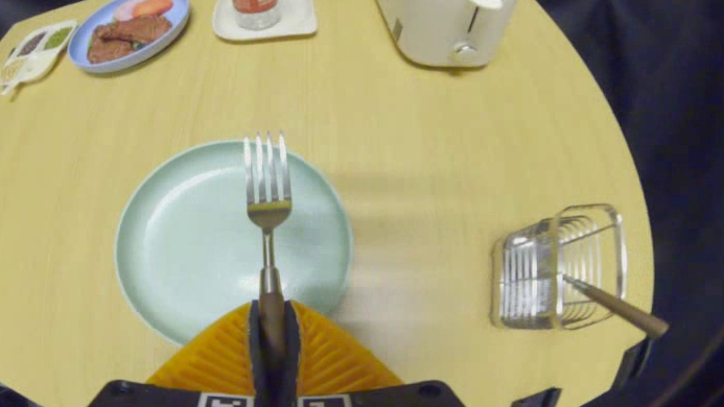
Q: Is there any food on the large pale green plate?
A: No, it has no food on it.
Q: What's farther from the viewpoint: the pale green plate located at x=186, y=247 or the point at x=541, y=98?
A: the point at x=541, y=98
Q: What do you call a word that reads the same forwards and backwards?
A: A palindrome
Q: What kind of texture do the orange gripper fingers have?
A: They have a ribbed texture with raised ridges.
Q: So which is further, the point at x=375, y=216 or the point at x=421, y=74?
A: the point at x=421, y=74
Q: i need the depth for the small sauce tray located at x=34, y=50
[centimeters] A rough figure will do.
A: 29 centimeters
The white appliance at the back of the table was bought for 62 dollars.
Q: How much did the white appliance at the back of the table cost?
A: 62 dollars
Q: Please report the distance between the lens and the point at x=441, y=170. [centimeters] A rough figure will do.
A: 33 centimeters
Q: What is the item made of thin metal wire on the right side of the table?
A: It is a small wire basket with a utensil standing in it.
